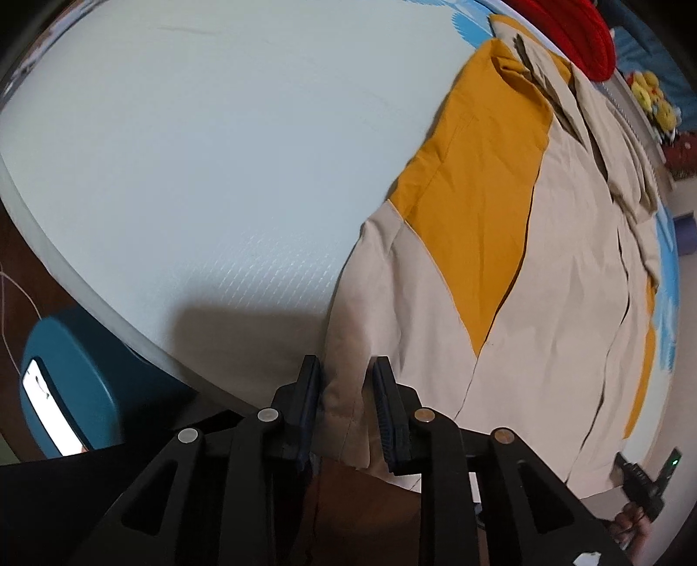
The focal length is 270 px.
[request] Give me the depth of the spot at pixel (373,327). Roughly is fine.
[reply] 120 millimeters.
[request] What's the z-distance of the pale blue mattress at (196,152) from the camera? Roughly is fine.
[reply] 120 millimeters.
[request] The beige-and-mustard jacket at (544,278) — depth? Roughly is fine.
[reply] 168 millimeters.
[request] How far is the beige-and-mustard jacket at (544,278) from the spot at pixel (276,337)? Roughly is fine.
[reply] 195 millimeters.
